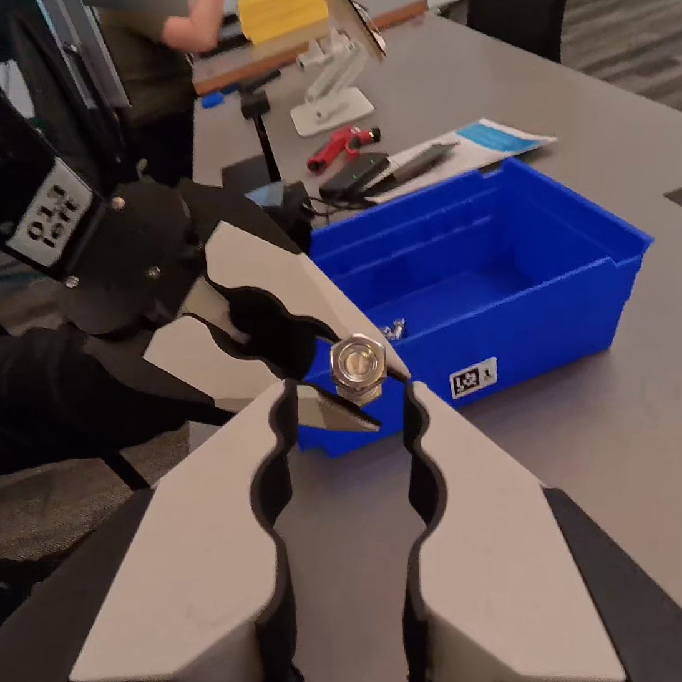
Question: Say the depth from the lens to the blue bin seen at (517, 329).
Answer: about 38.5 cm

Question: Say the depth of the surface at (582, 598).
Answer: about 6.6 cm

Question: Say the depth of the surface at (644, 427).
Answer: about 36.8 cm

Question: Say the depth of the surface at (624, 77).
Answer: about 281.5 cm

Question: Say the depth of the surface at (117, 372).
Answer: about 21.5 cm

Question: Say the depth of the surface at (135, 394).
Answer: about 33.8 cm

